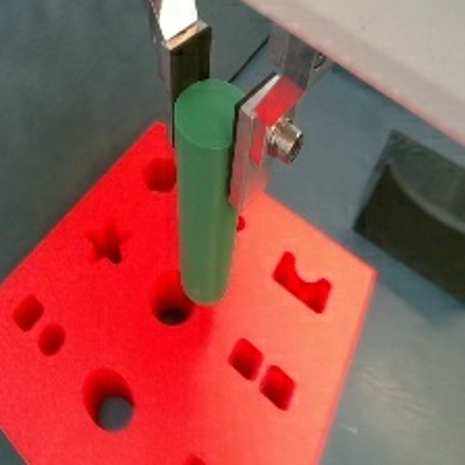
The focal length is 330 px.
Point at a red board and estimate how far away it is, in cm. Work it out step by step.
Location: (243, 391)
Edges: (35, 252), (318, 456)
Size in pixels = √((318 - 35)² + (456 - 252)²) = 349 px
Real size ≈ 22.9 cm
Depth = focal length × real size / size in pixels = 330 × 22.9 / 349 = 21.7 cm
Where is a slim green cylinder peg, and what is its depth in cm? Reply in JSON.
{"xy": [204, 121], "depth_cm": 12.7}
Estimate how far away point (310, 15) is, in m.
0.067
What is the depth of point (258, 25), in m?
0.492
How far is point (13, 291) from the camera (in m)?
0.241
